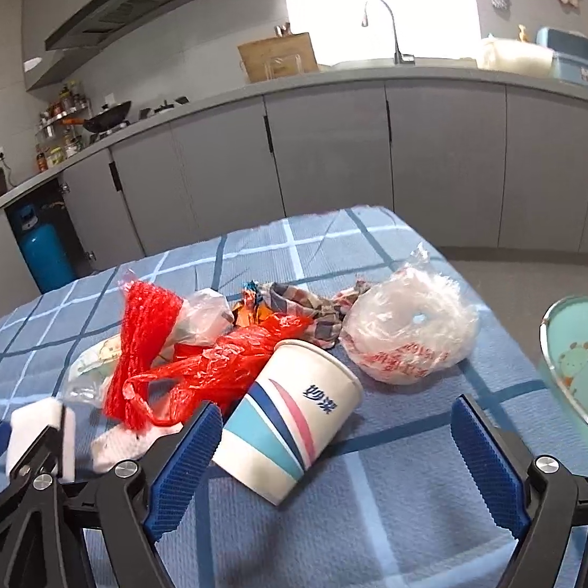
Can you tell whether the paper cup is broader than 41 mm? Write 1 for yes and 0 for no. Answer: 1
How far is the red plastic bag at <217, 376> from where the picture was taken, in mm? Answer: Roughly 201 mm.
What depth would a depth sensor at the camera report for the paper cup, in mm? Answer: It's about 171 mm away.
